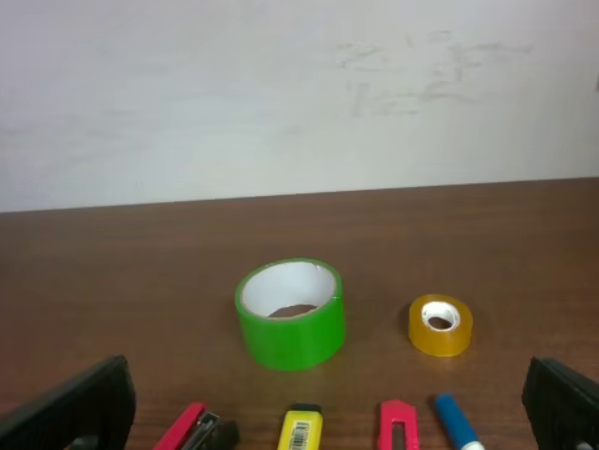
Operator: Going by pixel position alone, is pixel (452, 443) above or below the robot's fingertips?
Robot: In the photo, pixel (452, 443) is below the robot's fingertips.
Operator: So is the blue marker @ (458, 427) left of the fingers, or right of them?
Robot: I'm going with right.
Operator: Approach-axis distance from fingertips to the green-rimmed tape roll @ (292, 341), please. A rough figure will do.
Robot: Roughly 0.18 m ahead of the tips.
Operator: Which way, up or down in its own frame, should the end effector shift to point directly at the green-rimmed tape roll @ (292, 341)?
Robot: In the gripper's own frame, pointing straight at the green-rimmed tape roll @ (292, 341) requires the gripper to move down.
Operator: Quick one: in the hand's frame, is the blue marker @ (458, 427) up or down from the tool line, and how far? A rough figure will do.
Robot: About 0.15 m down.
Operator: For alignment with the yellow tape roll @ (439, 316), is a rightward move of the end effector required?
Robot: Yes
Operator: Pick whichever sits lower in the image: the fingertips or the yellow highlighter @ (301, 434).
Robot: In the image, the yellow highlighter @ (301, 434) appears lower than the fingertips.
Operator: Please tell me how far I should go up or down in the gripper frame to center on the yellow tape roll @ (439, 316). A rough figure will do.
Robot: In the gripper's own frame, the vertical correction needed to align with the yellow tape roll @ (439, 316) is 0.15 m down.
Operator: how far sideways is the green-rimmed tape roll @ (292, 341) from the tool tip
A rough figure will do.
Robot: 0.03 m left to line up with the green-rimmed tape roll @ (292, 341).
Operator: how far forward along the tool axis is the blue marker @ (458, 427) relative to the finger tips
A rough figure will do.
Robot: 0.11 m ahead.
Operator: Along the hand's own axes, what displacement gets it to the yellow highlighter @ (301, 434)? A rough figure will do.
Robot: Head 0.02 m left, 0.16 m down and 0.11 m forward.
